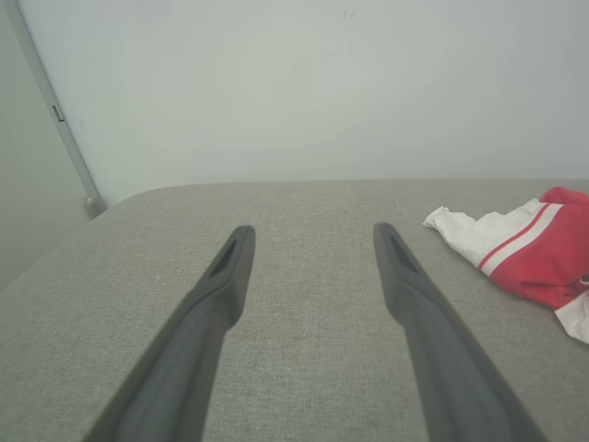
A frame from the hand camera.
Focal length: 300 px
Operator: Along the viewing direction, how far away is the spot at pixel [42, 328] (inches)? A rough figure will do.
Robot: ~11 inches.
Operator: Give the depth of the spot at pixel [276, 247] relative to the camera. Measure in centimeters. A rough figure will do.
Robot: ~34 centimeters.
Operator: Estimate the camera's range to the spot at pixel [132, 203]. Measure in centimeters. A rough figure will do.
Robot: ~51 centimeters.
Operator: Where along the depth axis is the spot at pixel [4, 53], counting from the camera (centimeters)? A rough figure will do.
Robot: ~59 centimeters.
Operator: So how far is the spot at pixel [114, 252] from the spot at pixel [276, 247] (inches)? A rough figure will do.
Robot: ~8 inches.
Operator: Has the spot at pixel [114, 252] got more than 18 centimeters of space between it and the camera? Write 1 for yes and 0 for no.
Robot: 1
